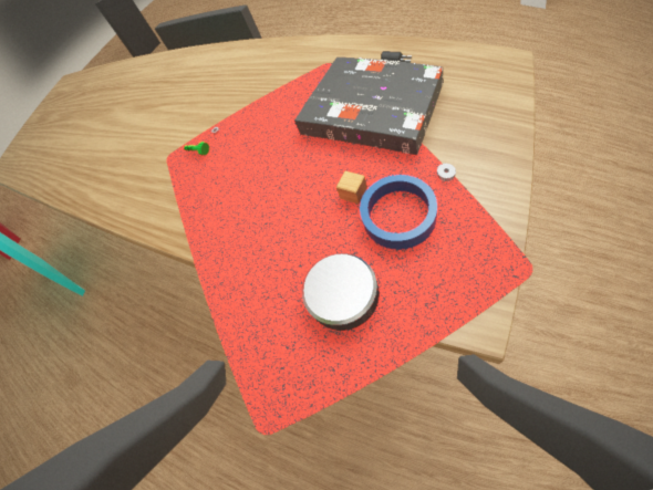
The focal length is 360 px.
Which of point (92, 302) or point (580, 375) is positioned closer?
point (580, 375)

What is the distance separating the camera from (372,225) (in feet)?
1.415

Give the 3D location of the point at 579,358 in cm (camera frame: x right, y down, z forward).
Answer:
(88.0, 39.8, 100.6)

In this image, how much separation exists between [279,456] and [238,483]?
7.94 inches

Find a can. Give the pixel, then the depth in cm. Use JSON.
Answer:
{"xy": [341, 291], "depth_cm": 39.1}

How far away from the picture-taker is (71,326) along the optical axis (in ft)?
5.331

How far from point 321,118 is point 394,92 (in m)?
0.120

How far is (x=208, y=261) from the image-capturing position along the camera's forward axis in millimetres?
498

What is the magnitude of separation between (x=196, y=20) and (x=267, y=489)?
1.883 metres

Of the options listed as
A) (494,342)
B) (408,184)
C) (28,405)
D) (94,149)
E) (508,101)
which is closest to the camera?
(494,342)

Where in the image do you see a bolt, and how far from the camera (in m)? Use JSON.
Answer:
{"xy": [200, 148], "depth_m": 0.588}

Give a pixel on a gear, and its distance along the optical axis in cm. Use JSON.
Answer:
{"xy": [446, 171], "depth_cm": 46.7}

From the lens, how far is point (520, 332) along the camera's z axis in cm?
111.3

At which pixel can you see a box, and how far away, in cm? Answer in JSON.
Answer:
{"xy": [373, 103], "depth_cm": 51.3}

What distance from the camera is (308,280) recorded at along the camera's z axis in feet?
1.335

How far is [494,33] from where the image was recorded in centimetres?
185.3

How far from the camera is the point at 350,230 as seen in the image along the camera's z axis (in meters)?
0.464

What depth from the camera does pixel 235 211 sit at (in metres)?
0.527

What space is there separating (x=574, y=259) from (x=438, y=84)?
3.457 feet

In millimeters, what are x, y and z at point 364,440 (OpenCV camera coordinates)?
(130, 654, 1086)

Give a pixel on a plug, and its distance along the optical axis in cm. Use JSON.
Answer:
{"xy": [394, 56], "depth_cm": 56.1}

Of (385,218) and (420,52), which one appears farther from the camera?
(420,52)

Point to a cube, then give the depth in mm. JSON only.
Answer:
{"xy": [352, 187], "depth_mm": 458}
